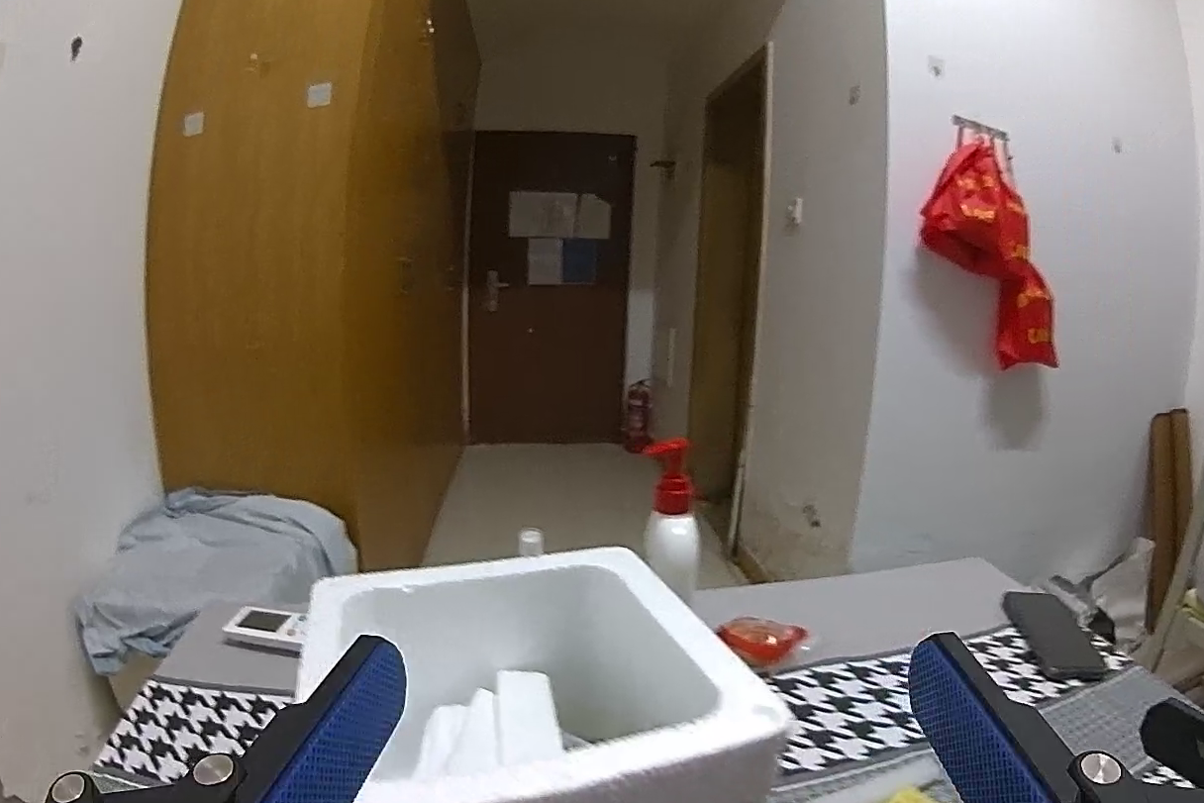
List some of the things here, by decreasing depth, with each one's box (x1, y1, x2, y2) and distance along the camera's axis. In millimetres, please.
- red fire extinguisher: [622, 380, 652, 453], 3894 mm
- brown door: [469, 132, 636, 444], 3781 mm
- brown door: [689, 52, 766, 532], 2691 mm
- red plastic bag: [921, 139, 1058, 370], 1226 mm
- red snack packet: [717, 617, 809, 668], 499 mm
- black smartphone: [1002, 592, 1109, 680], 478 mm
- white remote control: [223, 607, 306, 654], 462 mm
- white pump bottle: [643, 438, 700, 603], 437 mm
- white foam block: [496, 670, 563, 766], 268 mm
- white foam block: [443, 688, 500, 776], 255 mm

